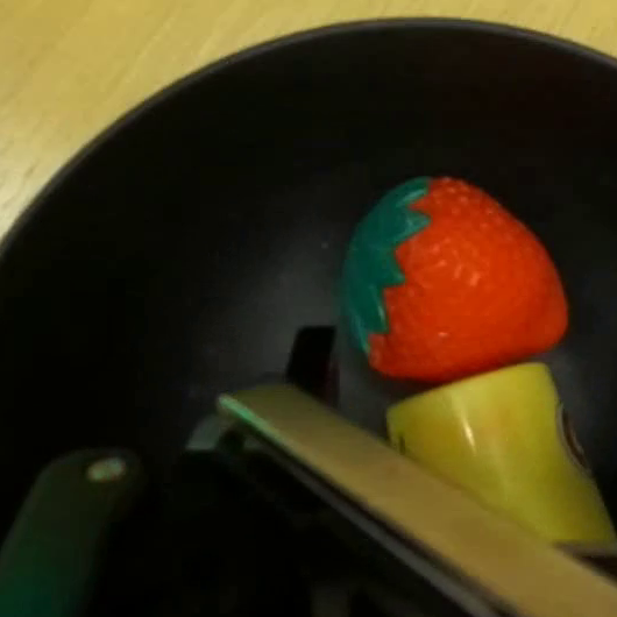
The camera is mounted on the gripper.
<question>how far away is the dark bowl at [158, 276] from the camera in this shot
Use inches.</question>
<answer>about 7.1in</answer>
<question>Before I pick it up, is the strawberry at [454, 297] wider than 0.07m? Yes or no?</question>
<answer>no</answer>
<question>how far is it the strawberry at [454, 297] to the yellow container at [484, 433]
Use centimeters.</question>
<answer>about 2.8cm</answer>
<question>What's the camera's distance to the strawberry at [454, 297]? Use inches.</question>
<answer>about 6.9in</answer>
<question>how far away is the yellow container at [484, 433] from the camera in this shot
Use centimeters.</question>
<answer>about 17.0cm</answer>
